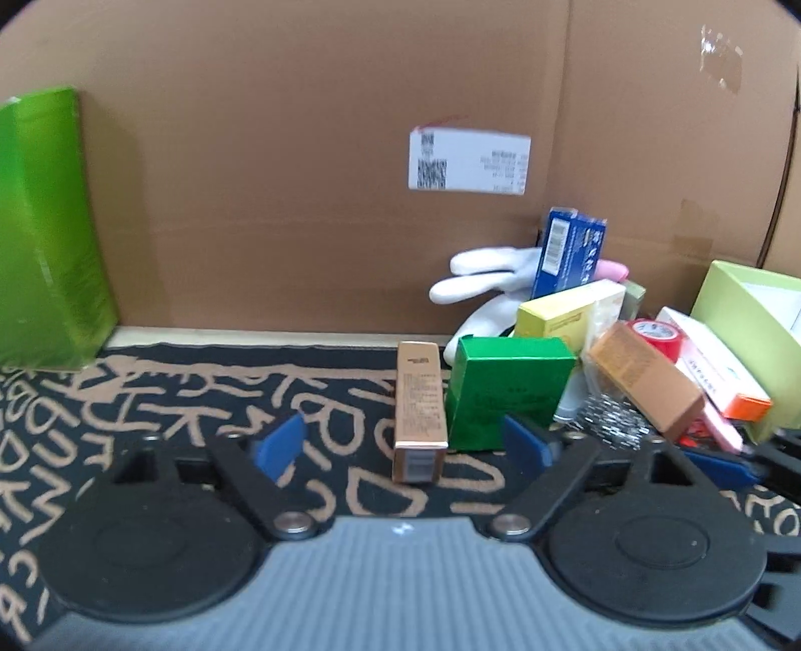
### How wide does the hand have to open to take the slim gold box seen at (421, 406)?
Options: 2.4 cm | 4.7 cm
2.4 cm

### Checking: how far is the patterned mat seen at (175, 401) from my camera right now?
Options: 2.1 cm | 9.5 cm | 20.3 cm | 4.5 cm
20.3 cm

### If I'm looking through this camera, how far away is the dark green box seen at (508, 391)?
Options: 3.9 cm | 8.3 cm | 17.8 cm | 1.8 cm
17.8 cm

